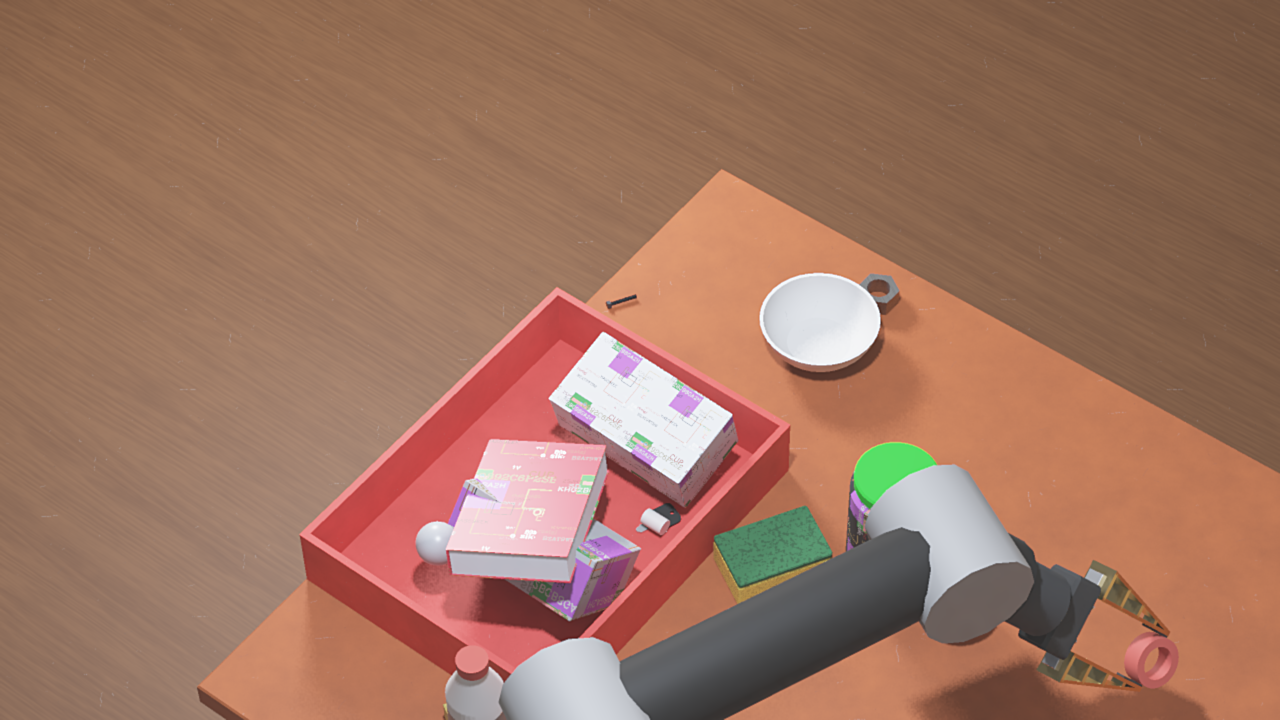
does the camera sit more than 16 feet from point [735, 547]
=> no
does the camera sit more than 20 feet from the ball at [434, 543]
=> no
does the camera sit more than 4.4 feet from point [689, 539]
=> yes
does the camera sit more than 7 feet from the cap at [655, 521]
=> yes
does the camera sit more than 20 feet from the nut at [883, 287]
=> no
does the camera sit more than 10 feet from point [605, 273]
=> yes
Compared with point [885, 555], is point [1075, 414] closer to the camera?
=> no
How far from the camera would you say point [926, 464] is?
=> 9.8 feet
